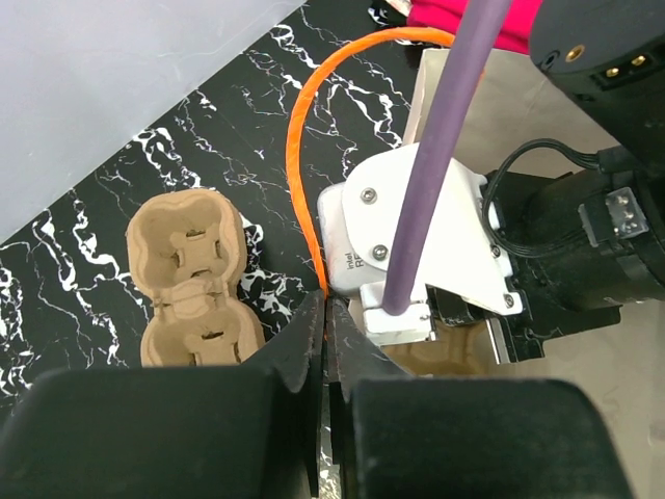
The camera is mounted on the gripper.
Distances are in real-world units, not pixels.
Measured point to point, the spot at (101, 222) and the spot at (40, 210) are 0.083 metres apart.
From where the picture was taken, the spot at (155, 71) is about 0.453 metres away.
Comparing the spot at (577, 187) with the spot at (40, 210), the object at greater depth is the spot at (40, 210).
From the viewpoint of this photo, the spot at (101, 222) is 0.475 metres away.
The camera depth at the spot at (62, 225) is 0.479 metres.
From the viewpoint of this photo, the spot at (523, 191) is 0.175 metres away.
